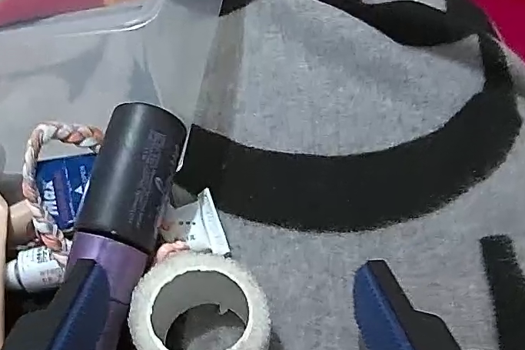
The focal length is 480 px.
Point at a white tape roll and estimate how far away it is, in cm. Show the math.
Position in the image: (187, 281)
Opposite edges: (129, 313), (270, 337)
Size in the image = √((270 − 129)² + (337 − 313)²) = 143 px
Real size ≈ 3.7 cm
Depth = focal length × real size / size in the image = 480 × 3.7 / 143 = 12.4 cm
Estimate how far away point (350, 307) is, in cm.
14.1
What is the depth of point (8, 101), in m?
0.171
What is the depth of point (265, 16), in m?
0.258
